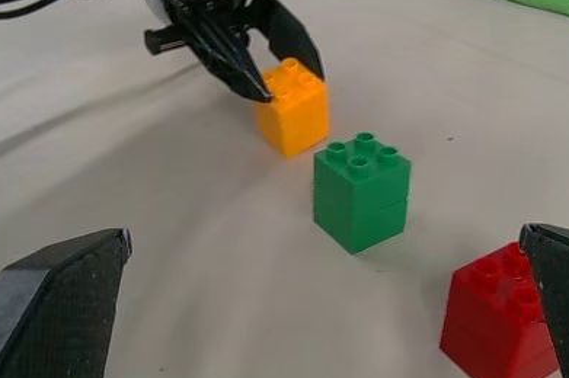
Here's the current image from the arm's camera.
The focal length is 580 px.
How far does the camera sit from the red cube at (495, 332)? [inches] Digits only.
7.1

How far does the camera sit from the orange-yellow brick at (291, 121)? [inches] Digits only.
12.1

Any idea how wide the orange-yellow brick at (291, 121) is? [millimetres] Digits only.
45

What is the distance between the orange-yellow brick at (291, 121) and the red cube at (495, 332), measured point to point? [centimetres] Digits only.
16.6

